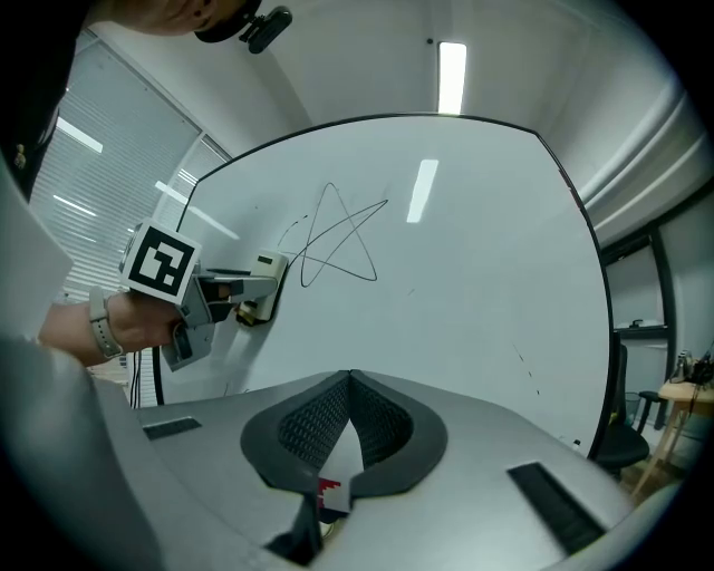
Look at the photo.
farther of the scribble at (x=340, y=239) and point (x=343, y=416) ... The scribble at (x=340, y=239)
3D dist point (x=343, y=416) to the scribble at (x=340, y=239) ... 24 cm
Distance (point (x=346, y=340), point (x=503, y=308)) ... 23 cm
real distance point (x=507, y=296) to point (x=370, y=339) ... 21 cm
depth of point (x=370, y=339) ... 23 cm
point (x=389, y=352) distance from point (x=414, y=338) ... 4 cm
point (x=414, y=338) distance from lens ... 21 cm
